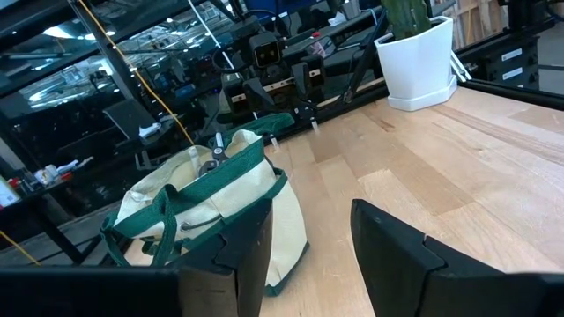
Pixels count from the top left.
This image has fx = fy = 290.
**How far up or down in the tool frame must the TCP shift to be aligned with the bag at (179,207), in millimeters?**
74 millimeters down.

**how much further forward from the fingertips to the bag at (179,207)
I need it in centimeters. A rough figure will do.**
13 centimeters.

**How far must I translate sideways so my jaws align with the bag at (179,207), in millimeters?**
108 millimeters to the left.

